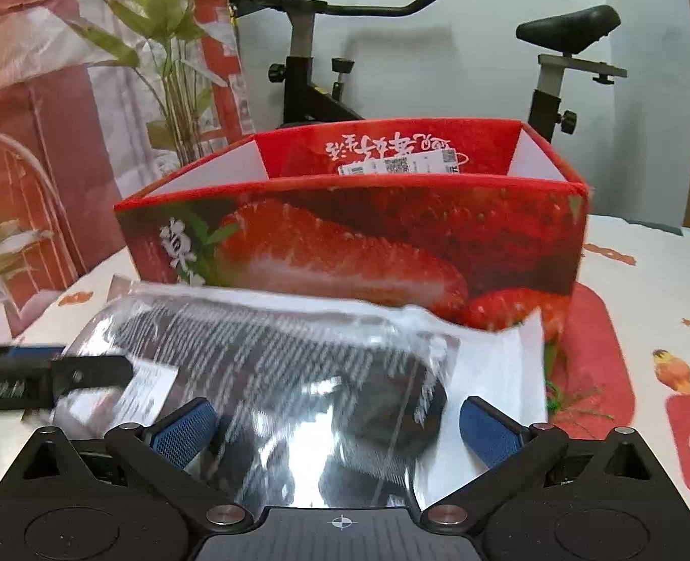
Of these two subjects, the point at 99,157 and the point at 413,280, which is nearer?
the point at 413,280

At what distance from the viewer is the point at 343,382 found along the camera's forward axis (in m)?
0.146

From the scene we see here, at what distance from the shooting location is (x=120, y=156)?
0.510 metres

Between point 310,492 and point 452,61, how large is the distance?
112.4 cm

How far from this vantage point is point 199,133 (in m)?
0.660

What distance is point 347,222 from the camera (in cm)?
19.1

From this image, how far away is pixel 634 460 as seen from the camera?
6.1 cm

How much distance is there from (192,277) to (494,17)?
1066 millimetres

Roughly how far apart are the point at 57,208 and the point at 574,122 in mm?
949

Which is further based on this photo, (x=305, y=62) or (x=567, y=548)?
(x=305, y=62)

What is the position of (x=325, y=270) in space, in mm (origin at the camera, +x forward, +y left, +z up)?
(211, 11, 6)

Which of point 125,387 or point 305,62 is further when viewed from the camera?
point 305,62

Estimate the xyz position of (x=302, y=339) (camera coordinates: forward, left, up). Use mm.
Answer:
(167, 19, -26)

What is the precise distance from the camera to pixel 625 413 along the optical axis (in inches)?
6.82

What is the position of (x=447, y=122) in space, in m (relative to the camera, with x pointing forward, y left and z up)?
(0.347, -0.103, 0.161)

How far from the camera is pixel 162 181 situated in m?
0.291

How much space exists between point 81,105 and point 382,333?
561mm

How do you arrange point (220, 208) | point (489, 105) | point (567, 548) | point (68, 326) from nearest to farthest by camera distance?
point (567, 548)
point (220, 208)
point (68, 326)
point (489, 105)

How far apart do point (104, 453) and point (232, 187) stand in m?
0.163

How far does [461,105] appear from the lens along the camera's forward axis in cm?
98.5

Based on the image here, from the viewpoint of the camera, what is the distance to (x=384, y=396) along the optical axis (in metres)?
0.139

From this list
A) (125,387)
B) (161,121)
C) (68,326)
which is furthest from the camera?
(161,121)

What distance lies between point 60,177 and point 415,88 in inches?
37.44
